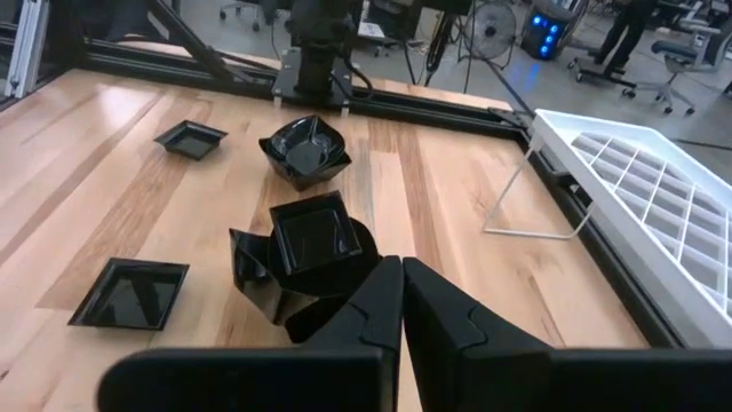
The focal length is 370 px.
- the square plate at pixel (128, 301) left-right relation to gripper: left
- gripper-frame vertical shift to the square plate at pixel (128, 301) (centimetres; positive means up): -11.2
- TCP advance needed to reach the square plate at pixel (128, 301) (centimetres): 14.4
